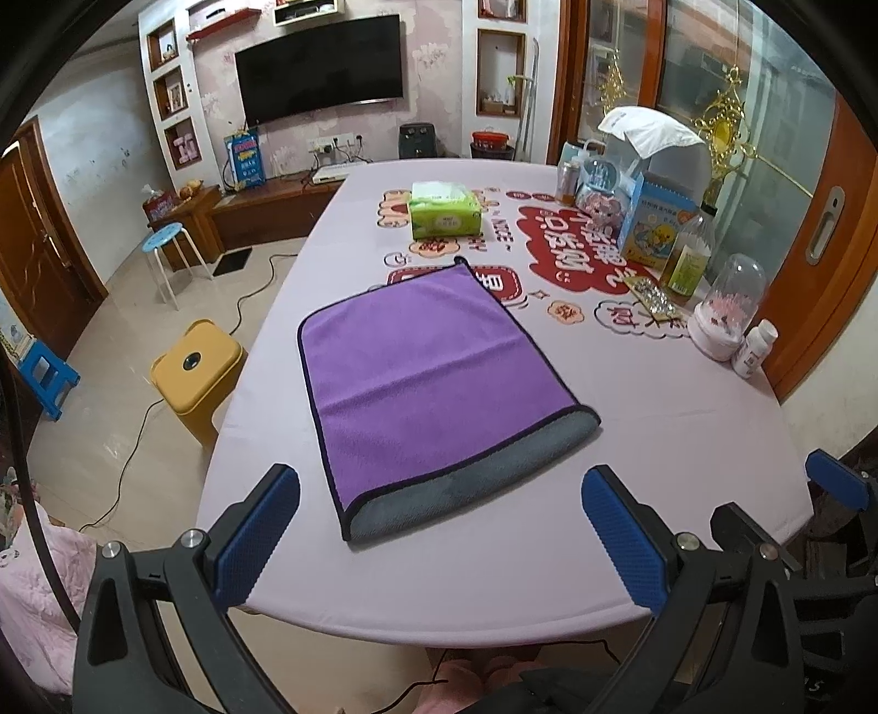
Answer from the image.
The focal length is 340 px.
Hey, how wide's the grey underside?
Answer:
3.7 cm
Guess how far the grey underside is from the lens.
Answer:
29.7 cm
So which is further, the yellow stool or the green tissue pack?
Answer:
the yellow stool
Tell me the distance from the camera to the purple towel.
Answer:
38.6 cm
